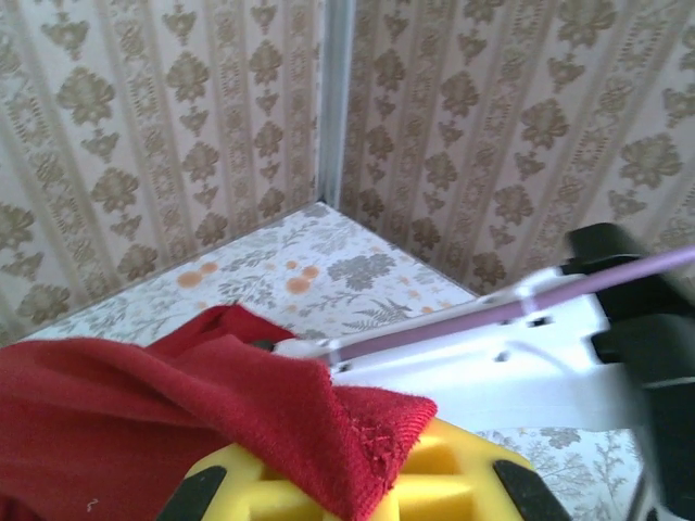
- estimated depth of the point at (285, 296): 70cm
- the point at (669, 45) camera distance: 47cm
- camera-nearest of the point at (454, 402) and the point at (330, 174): the point at (454, 402)
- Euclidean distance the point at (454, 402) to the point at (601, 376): 6cm
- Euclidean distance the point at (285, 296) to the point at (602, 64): 55cm
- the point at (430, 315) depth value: 23cm
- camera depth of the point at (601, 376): 17cm
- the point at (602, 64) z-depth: 51cm
